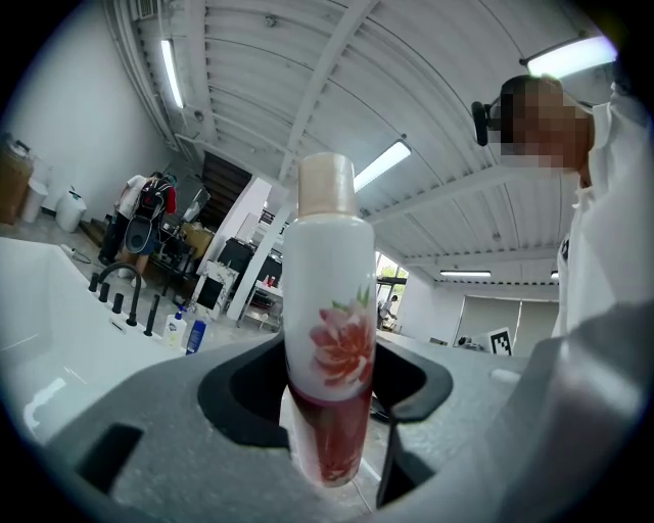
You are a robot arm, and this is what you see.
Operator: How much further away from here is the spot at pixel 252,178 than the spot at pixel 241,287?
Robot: 1.3 feet
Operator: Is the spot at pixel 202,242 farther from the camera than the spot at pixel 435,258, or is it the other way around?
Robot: The spot at pixel 435,258
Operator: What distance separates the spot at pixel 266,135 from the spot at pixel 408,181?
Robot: 7.7 feet
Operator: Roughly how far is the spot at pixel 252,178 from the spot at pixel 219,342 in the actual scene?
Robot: 10.1 feet
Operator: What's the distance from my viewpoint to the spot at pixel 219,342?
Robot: 5.1 feet
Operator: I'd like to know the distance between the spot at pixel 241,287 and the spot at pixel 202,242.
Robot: 3.5 feet
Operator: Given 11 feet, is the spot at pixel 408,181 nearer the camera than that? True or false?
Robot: True
